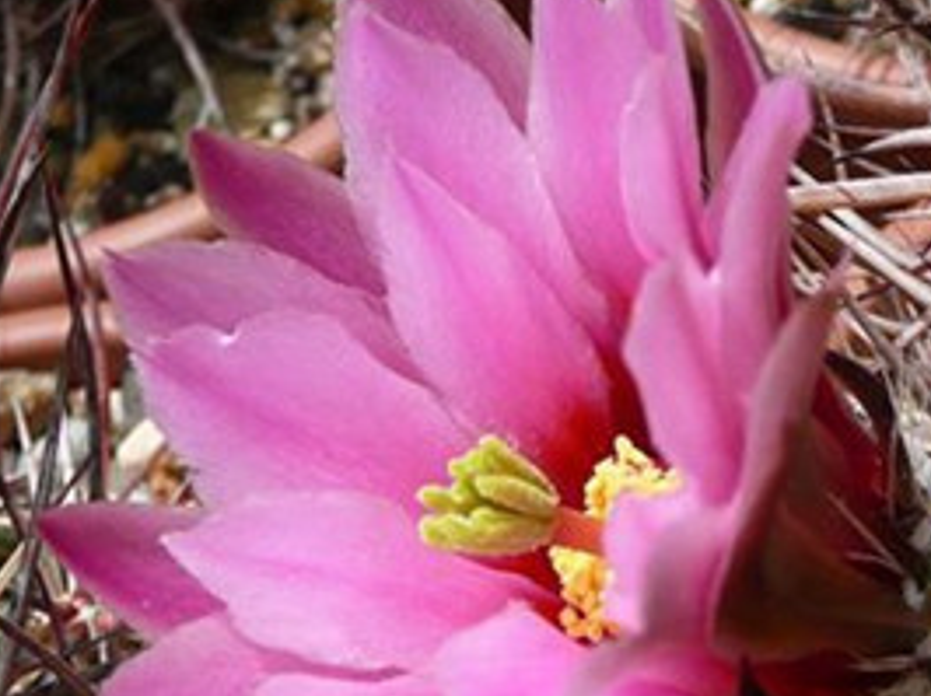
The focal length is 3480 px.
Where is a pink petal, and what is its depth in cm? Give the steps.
Position in the image: (337, 578)
Opposite edges: (169, 543), (505, 610)
Size in the image = √((505 - 169)² + (610 - 543)²) = 343 px
Real size ≈ 1.7 cm
Depth = focal length · real size / size in the image = 3480 · 1.7 / 343 = 17.2 cm
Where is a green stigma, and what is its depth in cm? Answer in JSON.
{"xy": [488, 505], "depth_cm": 17.2}
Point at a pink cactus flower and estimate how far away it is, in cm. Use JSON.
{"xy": [491, 431], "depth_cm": 17.8}
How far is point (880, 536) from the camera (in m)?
0.187
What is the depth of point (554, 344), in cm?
17.7
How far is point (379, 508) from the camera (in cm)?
17.4
